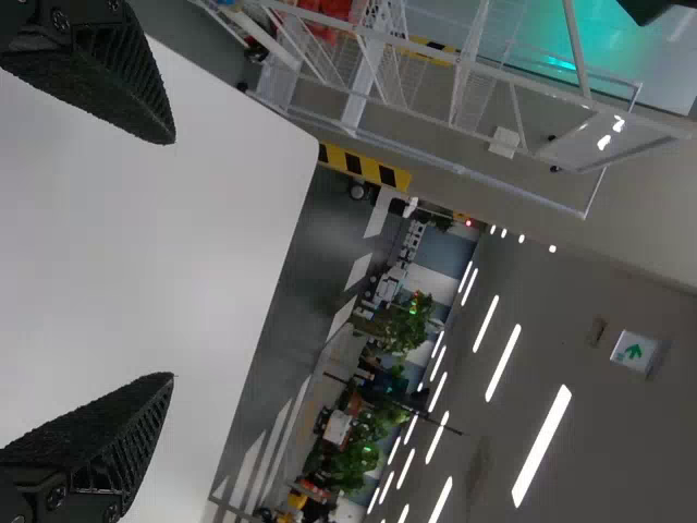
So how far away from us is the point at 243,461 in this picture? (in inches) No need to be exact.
181 in.
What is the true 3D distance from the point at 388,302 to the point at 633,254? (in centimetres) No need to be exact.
808 cm.
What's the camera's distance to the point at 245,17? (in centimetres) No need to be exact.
141 cm.
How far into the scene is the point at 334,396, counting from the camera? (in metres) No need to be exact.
10.36 m.
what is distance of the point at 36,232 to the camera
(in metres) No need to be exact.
0.23 m.
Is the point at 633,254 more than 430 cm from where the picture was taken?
Nope.
